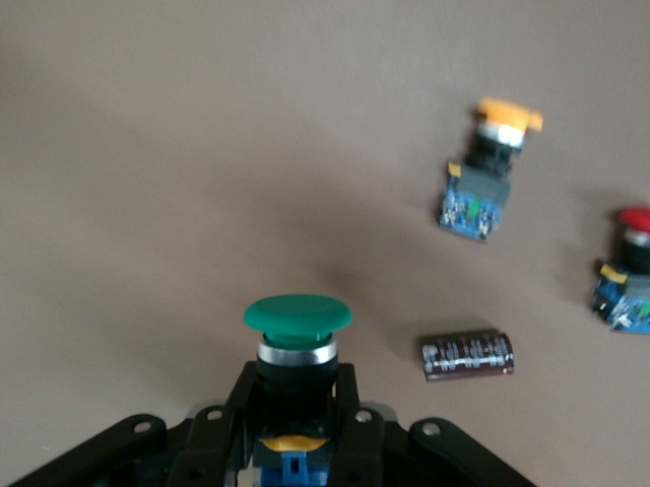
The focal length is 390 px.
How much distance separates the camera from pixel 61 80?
27.4 centimetres

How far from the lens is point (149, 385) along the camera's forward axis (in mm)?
338

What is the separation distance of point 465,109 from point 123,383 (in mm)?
350

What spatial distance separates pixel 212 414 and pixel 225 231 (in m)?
0.189

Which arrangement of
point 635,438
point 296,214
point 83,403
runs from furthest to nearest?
1. point 83,403
2. point 635,438
3. point 296,214

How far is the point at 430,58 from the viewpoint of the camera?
246 mm

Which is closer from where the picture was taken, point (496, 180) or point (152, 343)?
point (496, 180)

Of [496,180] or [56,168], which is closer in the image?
[496,180]

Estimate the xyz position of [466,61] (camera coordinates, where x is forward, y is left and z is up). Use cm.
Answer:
(24.4, -8.7, 11.5)

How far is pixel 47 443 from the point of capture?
37.0 cm

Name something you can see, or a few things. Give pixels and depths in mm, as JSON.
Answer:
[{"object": "green cap", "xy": [299, 312], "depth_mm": 141}, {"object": "small dark capacitor", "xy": [466, 355], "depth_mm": 271}]

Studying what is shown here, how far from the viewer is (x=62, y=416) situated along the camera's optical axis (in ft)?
1.177

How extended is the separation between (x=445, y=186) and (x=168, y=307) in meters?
0.232

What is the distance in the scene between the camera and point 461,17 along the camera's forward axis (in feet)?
0.781

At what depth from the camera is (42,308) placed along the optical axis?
32.8cm

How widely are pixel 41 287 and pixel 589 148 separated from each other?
1.391ft

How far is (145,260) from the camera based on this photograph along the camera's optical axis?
30.5cm

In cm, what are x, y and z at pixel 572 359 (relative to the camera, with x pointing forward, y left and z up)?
(29.1, -18.3, -8.6)
